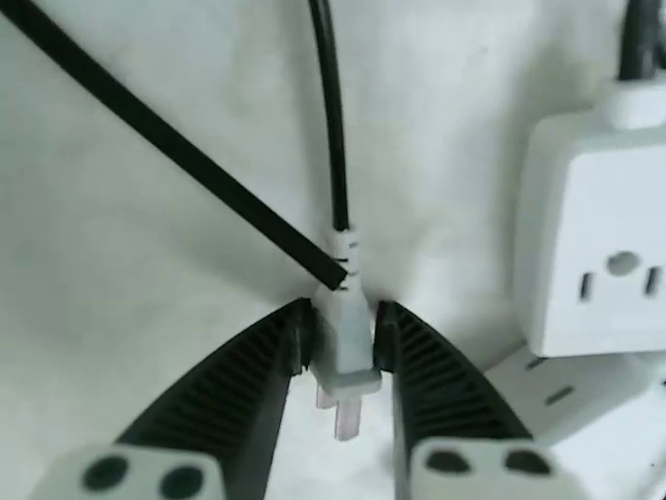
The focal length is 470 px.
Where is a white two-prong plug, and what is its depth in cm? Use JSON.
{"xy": [343, 369], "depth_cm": 12.0}
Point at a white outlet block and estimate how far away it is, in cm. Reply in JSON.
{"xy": [590, 234], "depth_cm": 9.1}
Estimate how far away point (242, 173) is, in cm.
11.2
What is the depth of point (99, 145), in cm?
11.0
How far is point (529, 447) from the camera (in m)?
0.077
